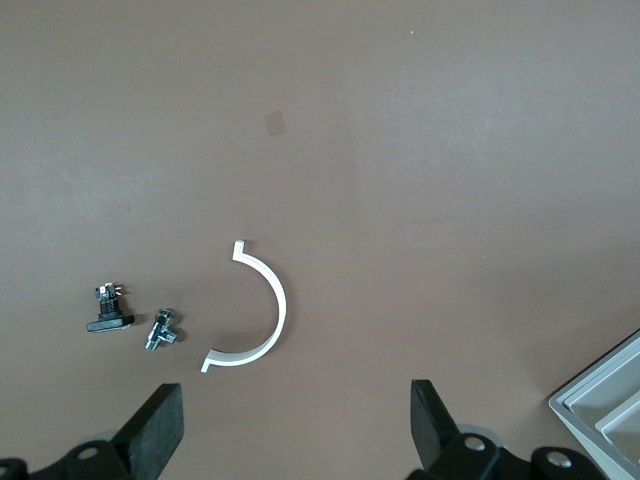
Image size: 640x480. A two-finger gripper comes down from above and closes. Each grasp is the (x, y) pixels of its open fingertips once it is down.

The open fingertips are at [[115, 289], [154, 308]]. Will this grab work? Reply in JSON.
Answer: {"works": false, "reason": "misses"}

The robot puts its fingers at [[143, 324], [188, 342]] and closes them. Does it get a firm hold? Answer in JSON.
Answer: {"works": true}

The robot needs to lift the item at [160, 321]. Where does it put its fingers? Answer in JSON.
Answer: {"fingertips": [[148, 323], [185, 337]]}

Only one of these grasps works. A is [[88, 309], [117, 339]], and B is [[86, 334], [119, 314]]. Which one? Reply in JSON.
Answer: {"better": "A", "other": "finger_hits_object"}

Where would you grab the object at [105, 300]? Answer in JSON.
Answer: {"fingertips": [[97, 278], [121, 334]]}

